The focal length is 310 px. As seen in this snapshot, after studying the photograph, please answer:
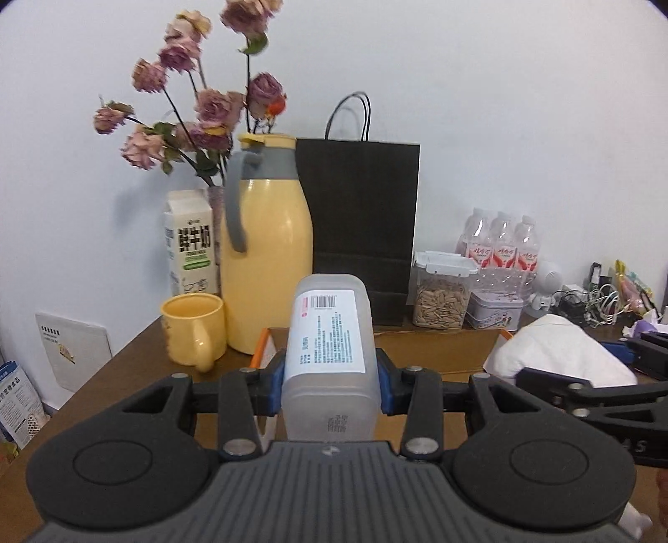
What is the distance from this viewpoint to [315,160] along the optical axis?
0.51m

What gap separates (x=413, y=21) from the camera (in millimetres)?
487

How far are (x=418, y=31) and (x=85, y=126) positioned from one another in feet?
2.87

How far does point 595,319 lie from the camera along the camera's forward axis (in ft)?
1.86

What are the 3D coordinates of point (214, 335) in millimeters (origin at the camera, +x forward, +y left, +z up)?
(406, 162, -77)

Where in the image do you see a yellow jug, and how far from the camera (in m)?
(269,247), 0.401 m

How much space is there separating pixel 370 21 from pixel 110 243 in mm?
833

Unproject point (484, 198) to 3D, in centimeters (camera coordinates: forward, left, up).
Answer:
(60.1, -33.1, 17.4)

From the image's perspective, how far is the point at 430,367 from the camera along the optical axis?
1.327 feet

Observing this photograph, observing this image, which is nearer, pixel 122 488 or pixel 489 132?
pixel 122 488

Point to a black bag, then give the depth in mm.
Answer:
(361,217), 526 mm

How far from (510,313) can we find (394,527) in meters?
0.60

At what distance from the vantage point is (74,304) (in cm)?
73.8

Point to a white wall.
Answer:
(501,105)

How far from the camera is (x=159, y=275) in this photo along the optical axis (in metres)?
0.69

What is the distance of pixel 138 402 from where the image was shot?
76 mm

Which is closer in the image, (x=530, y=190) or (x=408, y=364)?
(x=408, y=364)

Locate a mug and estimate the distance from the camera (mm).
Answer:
(194, 328), 363 mm

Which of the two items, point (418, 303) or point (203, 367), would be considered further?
point (418, 303)

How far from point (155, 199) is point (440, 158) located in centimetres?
64.7

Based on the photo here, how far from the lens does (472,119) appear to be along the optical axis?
55.2cm

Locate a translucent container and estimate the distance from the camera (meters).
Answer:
(330, 355), 0.122 meters
